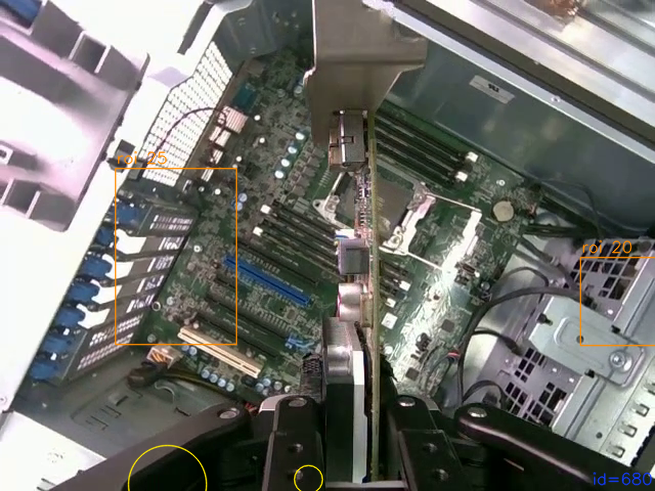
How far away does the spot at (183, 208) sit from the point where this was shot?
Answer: Around 355 millimetres.
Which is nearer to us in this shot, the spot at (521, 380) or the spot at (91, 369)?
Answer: The spot at (91, 369).
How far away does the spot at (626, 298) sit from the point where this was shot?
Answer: Around 311 millimetres.
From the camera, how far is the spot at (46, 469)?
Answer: Around 250 millimetres.
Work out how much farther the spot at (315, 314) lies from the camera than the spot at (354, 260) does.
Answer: Around 258 millimetres.
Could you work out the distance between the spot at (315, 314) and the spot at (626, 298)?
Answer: Around 259 millimetres.
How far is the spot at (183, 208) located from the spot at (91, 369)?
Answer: Around 153 millimetres.
